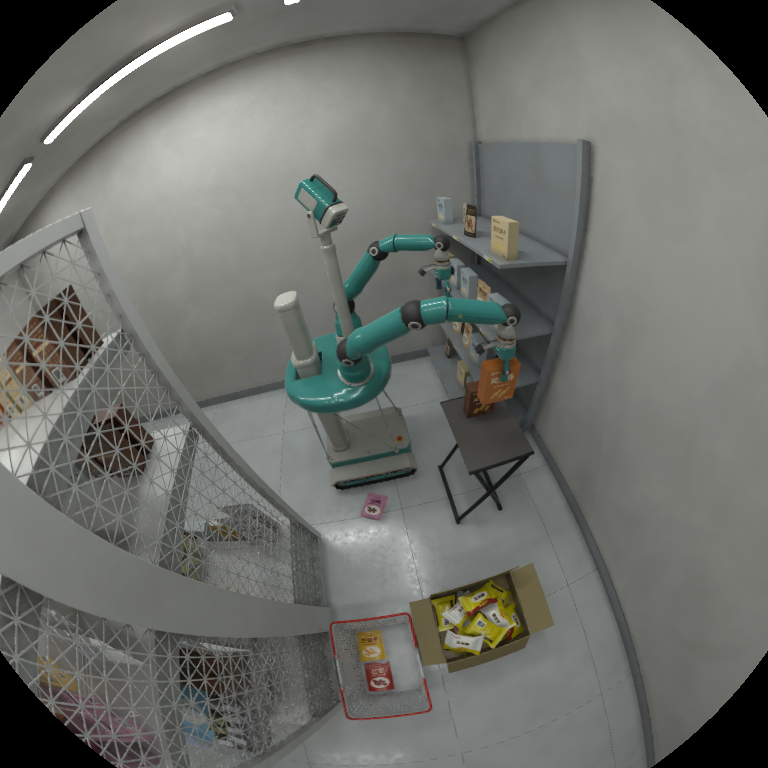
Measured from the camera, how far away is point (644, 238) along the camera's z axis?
59.2cm

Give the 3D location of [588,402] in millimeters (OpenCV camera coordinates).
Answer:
(1031, 93, 1160)

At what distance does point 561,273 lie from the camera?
111.6 centimetres

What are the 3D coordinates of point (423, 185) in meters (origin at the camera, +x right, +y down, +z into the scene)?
(0.266, -1.337, 1.561)

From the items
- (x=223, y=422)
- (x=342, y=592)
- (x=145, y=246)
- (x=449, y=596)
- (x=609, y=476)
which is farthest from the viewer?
(x=223, y=422)

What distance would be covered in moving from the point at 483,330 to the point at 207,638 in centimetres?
175.0

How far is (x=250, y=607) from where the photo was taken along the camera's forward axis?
0.58m

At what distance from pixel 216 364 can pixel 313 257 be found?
1.30 m

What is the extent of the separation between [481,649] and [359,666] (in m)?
0.65

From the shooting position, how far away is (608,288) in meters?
0.86

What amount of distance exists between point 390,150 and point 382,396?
6.050ft

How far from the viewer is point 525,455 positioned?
1.03 metres

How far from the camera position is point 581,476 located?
1268 mm

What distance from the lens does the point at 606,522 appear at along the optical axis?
1033 millimetres

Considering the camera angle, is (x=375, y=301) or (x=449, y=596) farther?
(x=375, y=301)

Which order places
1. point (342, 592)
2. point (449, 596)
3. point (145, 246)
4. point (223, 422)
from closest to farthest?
point (449, 596), point (342, 592), point (145, 246), point (223, 422)

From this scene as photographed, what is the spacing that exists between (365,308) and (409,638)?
222.3 centimetres

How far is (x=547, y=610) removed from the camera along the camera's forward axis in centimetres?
73.2

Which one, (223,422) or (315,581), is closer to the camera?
(315,581)

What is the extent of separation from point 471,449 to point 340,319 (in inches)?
30.38

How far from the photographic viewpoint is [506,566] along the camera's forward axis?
1.23 metres

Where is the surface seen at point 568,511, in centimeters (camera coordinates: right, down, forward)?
(114.6, 79.2, 136.5)

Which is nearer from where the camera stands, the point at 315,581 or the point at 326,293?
the point at 315,581
